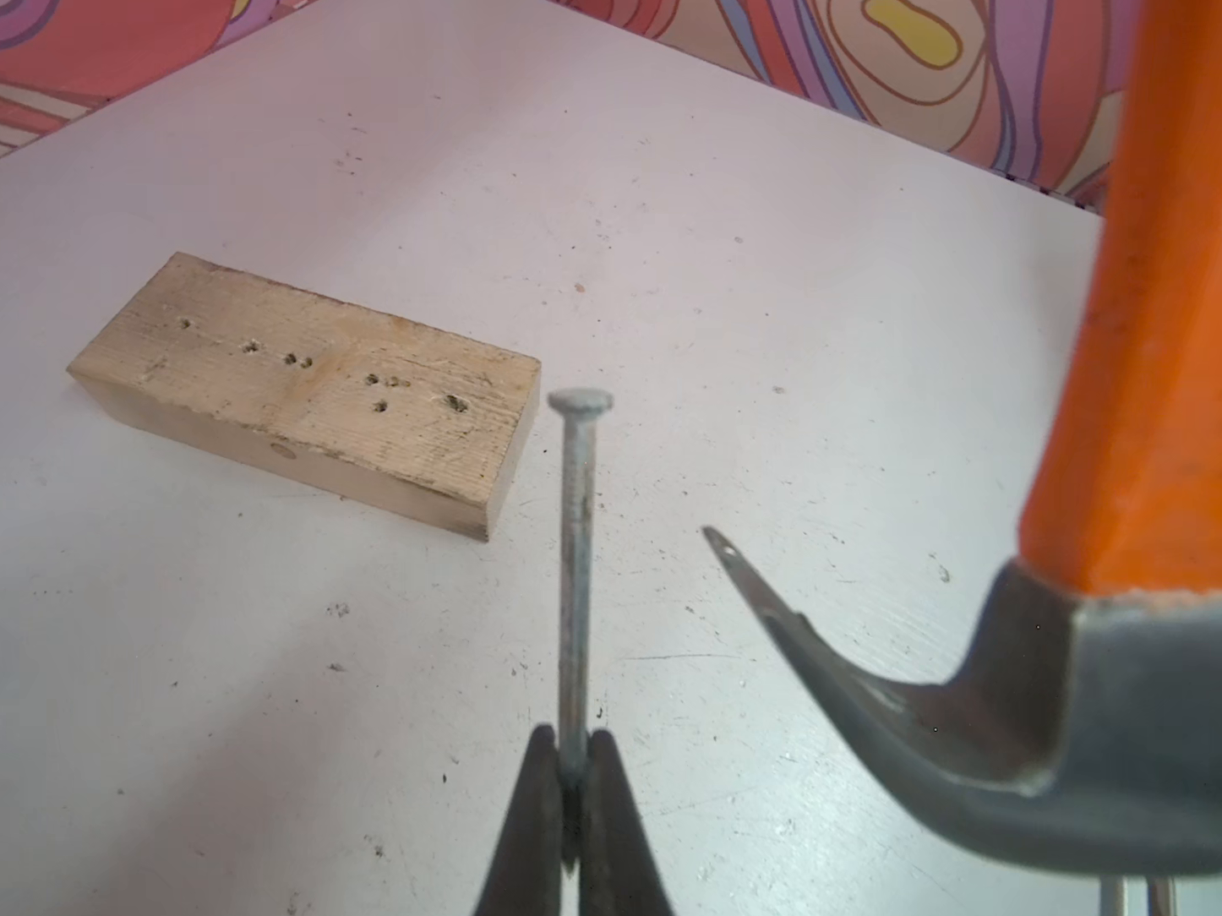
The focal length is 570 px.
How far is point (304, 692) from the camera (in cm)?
23.0
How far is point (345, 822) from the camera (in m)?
0.21
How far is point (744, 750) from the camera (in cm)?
23.2
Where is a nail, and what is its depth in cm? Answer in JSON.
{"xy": [577, 556], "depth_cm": 7.5}
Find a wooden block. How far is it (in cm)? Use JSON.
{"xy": [311, 390], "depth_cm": 26.1}
